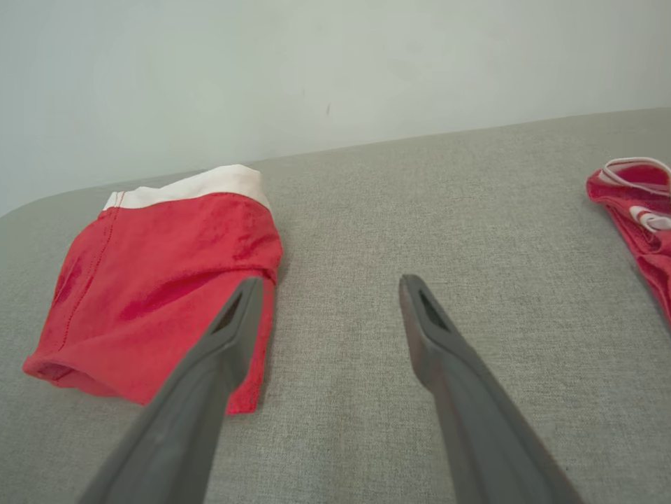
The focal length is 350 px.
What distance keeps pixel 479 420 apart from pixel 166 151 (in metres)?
0.74

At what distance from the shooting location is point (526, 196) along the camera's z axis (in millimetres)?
276

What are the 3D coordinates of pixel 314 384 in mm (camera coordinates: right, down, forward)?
(-13, 77, 197)

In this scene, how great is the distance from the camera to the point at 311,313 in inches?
9.13

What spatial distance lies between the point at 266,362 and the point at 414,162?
0.824ft

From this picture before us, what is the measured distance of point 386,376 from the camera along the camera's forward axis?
191 millimetres

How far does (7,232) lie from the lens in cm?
46.9

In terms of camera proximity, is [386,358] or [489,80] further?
[489,80]

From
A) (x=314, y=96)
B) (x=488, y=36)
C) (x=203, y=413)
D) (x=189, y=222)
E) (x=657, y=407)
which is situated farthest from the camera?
(x=314, y=96)

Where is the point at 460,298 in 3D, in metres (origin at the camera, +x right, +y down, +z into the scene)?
(0.080, 0.029, 0.216)

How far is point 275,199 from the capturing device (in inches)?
13.88

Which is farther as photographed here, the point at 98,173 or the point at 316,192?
the point at 98,173

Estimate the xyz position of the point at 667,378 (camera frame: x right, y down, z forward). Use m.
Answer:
(0.166, 0.063, 0.159)

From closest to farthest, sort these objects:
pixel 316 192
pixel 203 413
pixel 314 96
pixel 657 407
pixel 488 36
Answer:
pixel 203 413
pixel 657 407
pixel 316 192
pixel 488 36
pixel 314 96

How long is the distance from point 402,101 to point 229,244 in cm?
43.7

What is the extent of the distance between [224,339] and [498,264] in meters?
0.20

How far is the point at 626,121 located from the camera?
359 mm

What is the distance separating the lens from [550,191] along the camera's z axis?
275mm

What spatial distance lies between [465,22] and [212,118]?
422 millimetres

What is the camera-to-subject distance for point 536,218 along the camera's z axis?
0.831ft

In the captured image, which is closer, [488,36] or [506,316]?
[506,316]

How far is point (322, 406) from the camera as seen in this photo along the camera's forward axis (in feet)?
0.61

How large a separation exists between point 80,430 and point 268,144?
0.53 meters
